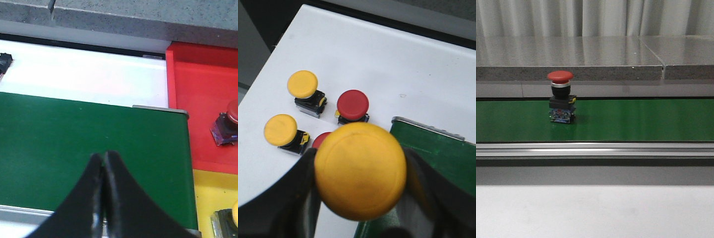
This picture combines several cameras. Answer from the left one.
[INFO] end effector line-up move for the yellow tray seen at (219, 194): Right 0.158 meters and down 0.185 meters.
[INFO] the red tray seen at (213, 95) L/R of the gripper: Right.
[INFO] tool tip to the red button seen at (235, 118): 0.309 meters.
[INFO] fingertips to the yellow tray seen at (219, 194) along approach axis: 0.212 meters.
